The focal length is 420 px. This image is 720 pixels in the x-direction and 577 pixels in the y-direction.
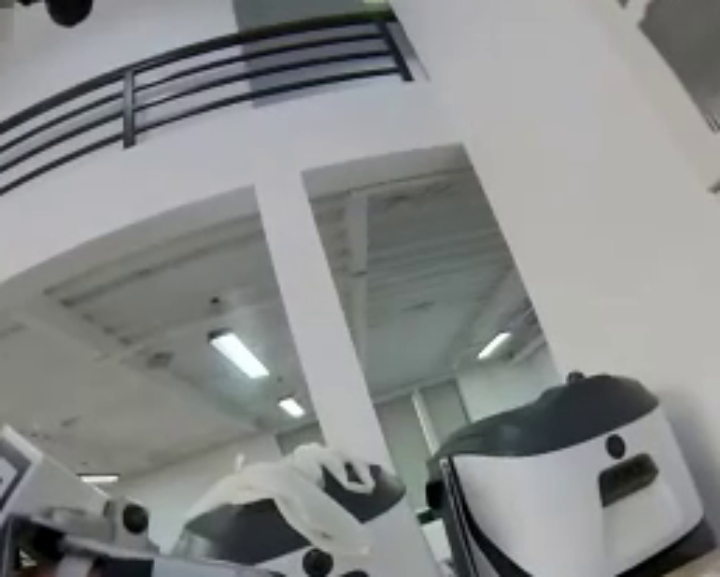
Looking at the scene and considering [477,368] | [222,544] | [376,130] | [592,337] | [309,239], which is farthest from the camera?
[477,368]

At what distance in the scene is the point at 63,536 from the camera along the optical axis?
15.8cm

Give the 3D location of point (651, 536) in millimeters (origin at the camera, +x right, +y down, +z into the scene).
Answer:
(617, 500, 653)

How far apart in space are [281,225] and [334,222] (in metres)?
0.88

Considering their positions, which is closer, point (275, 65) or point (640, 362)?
point (640, 362)

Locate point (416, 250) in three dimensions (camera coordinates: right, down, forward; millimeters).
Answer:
(439, -309, 3440)

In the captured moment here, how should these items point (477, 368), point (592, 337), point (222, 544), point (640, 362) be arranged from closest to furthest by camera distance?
1. point (222, 544)
2. point (640, 362)
3. point (592, 337)
4. point (477, 368)

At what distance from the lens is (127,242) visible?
6.627ft

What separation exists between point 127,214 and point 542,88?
1.77 metres

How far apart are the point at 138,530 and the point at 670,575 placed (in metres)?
0.81

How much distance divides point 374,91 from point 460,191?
0.96 meters

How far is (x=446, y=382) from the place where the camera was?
14.131ft

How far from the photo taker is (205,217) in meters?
2.08

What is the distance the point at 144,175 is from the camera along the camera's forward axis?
2017 millimetres

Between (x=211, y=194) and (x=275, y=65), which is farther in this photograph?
(x=275, y=65)

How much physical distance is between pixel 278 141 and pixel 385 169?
52.3 cm

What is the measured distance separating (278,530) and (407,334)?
3.84 metres

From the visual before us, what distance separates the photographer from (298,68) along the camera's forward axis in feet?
8.37

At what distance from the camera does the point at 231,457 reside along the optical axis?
466.3 centimetres

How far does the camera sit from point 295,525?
0.66 metres

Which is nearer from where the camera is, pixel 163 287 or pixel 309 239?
pixel 309 239

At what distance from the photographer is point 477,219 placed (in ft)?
10.68

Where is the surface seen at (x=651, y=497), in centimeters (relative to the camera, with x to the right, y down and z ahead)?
(63.2, 42.6, 70.1)
